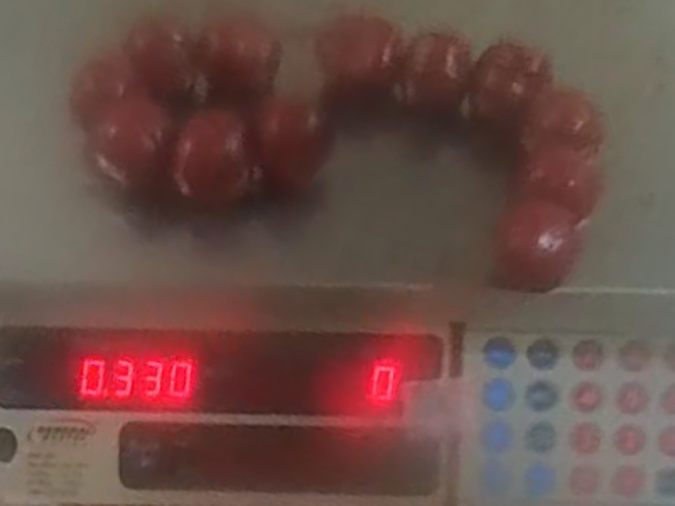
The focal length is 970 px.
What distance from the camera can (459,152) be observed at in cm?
47.3

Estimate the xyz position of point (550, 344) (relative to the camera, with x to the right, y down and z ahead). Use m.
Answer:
(0.090, 0.039, 0.416)

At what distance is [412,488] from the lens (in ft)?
1.346

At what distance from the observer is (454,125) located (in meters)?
0.471

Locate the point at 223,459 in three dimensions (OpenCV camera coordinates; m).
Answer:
(-0.050, 0.090, 0.420)

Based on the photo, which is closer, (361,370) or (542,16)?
(361,370)

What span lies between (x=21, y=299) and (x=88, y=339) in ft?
0.116

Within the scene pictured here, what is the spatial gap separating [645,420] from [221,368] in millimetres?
182

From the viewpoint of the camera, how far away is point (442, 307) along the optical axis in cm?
40.9

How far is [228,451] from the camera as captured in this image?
0.420 meters

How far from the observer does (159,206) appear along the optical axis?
16.74 inches

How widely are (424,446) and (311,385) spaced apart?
2.15 inches

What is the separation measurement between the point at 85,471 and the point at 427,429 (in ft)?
0.493

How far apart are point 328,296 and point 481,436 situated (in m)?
0.088

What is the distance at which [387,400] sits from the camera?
0.414 metres

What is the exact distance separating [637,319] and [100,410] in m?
0.232

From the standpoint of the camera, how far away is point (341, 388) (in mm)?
416

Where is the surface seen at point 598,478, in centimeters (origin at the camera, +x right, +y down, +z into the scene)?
(11.0, 9.6, 41.3)

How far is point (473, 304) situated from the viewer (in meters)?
0.408

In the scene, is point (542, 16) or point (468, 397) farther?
point (542, 16)
